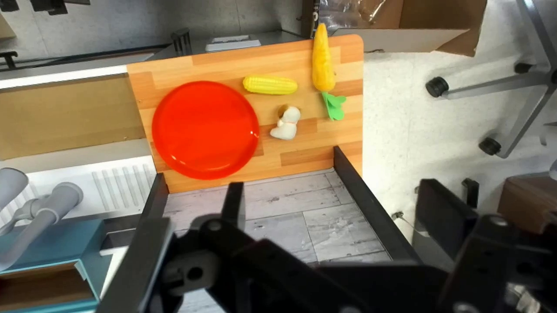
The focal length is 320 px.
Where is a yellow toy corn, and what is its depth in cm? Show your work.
Location: (270, 85)
Opposite edges: (242, 82), (297, 87)
Apparent size = √((297 − 242)² + (87 − 82)²) = 55 px
True size ≈ 9.3 cm
Depth = focal length × true size ÷ apparent size = 320 × 9.3 ÷ 55 = 54.1 cm
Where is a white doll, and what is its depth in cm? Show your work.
Location: (286, 129)
Opposite edges: (279, 139), (298, 109)
Apparent size = √((298 − 279)² + (139 − 109)²) = 36 px
True size ≈ 6.3 cm
Depth = focal length × true size ÷ apparent size = 320 × 6.3 ÷ 36 = 56.0 cm
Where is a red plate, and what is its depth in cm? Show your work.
Location: (206, 130)
Opposite edges: (151, 130), (259, 130)
Apparent size = 259 − 151 = 108 px
True size ≈ 18.8 cm
Depth = focal length × true size ÷ apparent size = 320 × 18.8 ÷ 108 = 55.7 cm
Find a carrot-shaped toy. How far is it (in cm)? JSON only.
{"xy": [323, 64], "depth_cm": 51.5}
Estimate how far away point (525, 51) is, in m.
1.099
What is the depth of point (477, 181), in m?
1.319
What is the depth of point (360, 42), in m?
0.537
